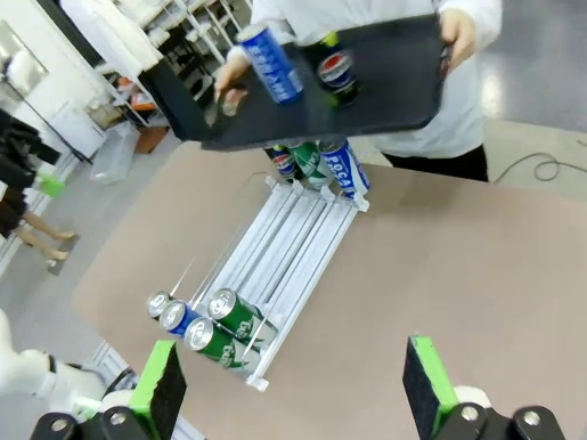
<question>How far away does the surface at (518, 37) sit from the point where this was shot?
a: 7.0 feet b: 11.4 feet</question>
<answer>a</answer>
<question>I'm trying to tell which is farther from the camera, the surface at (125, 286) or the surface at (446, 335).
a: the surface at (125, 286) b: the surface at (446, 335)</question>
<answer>a</answer>
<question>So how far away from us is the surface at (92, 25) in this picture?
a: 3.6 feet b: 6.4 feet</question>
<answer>b</answer>
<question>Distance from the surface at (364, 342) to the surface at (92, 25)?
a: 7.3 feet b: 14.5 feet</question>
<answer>a</answer>
